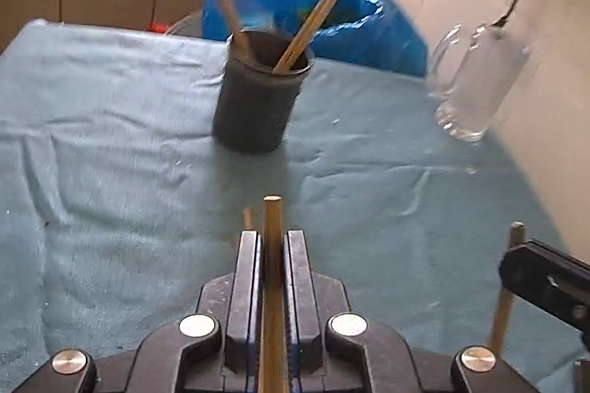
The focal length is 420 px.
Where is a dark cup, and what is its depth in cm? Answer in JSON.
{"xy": [256, 100], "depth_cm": 37.1}
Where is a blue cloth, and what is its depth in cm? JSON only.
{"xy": [76, 210], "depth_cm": 30.7}
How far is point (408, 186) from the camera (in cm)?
43.5
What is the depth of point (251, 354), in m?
0.074
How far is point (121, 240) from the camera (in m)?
0.300
